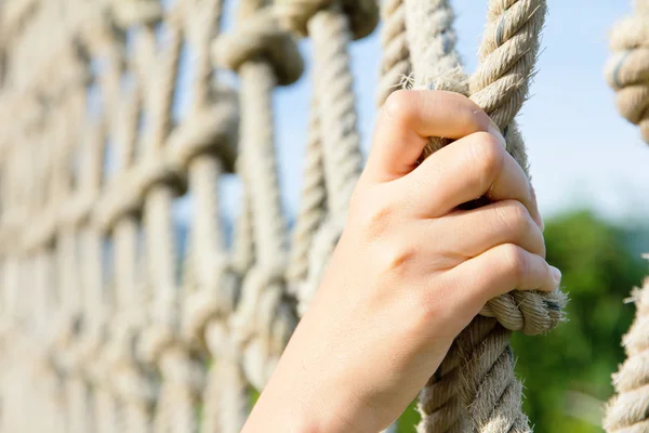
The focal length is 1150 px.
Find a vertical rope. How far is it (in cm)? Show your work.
Pixel: (336, 108)
Edges: (328, 11), (345, 219)
Apparent size = sqrt((345 - 328)^2 + (219 - 11)^2) = 209 px
Real size: about 11.2 cm
Distance from the camera = focal length * real size / apparent size = 1150 * 11.2 / 209 = 61.6 cm
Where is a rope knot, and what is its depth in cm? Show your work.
Pixel: (261, 47)
Edges: (219, 37), (301, 57)
Apparent size = sqrt((301 - 219)^2 + (57 - 37)^2) = 84 px
Real size: about 5.4 cm
Distance from the camera = focal length * real size / apparent size = 1150 * 5.4 / 84 = 73.9 cm
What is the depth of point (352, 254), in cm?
45.3
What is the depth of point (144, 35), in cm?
93.2
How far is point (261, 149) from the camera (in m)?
0.703
